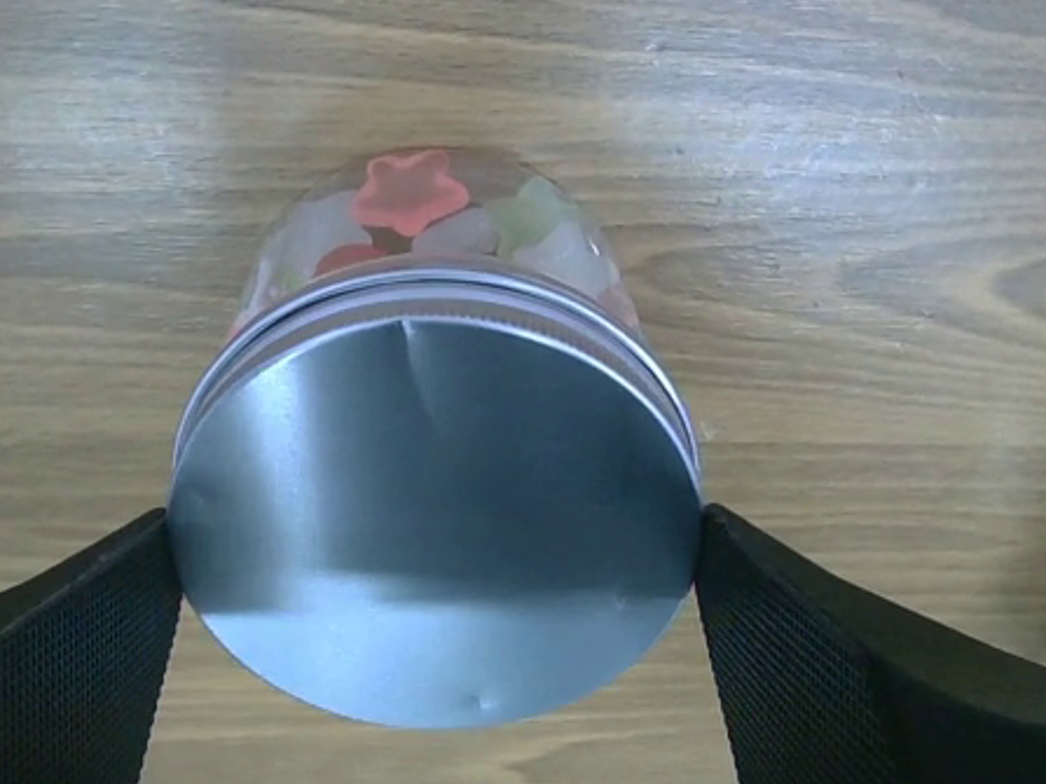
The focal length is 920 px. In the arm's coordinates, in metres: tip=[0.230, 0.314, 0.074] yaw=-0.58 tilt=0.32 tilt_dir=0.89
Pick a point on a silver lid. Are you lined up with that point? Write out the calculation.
Silver lid: at (436, 487)
Where the gripper would land: (434, 531)
Error right in the image: about 0.001 m
Error up in the image: about 0.017 m
Image right, in the arm's axes = (cos(yaw), sin(yaw)) = (cos(-0.58), sin(-0.58)) = (0.836, -0.548)
Image up, in the arm's axes = (-sin(yaw), cos(yaw)) = (0.548, 0.836)
Move = error right * image right + error up * image up = 0.001 * (0.836, -0.548) + 0.017 * (0.548, 0.836) = (0.010, 0.014) m
New position = tip + move = (0.230, 0.314) + (0.010, 0.014) = (0.240, 0.328) m
Length of the move = sqrt(0.010^2 + 0.014^2) = 0.017 m
Lined up (within 0.02 m)? 0.017 < 0.02, so yes
